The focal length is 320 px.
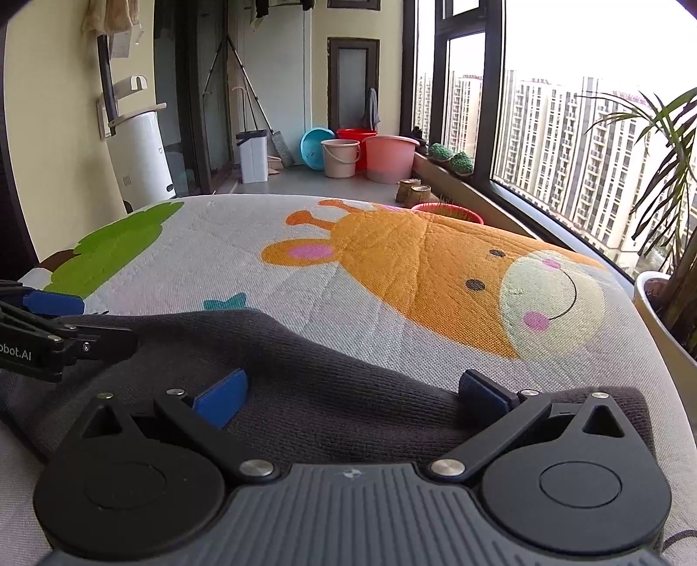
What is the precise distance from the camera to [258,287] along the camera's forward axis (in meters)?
0.232

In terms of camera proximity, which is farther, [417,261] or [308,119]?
[308,119]

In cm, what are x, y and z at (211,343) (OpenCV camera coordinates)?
(-7.2, 2.3, 15.5)

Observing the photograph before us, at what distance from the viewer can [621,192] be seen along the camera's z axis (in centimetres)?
82.6

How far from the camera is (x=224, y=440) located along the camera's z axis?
0.065 m

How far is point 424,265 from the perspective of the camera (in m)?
0.250

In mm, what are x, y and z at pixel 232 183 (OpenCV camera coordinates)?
(-897, -866, 2218)

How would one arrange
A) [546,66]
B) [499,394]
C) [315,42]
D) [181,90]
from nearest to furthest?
[499,394] < [546,66] < [181,90] < [315,42]

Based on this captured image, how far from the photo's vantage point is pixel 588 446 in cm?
5.3

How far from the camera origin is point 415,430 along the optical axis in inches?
4.42

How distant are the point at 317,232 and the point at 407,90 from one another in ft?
9.031

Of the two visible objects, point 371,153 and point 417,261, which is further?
point 371,153

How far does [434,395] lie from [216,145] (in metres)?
2.755

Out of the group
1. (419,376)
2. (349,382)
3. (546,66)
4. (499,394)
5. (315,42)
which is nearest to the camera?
(499,394)

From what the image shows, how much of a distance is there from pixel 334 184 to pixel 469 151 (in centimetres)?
94.8

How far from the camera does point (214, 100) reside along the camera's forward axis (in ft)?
6.991

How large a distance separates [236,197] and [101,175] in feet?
1.922

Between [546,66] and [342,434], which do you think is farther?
[546,66]

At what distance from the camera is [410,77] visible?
7.434 feet

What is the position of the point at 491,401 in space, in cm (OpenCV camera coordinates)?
(4.8, 3.5, 10.1)

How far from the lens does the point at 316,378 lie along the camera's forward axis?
0.141m

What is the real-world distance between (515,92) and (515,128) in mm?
188

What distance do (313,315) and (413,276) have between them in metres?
0.081
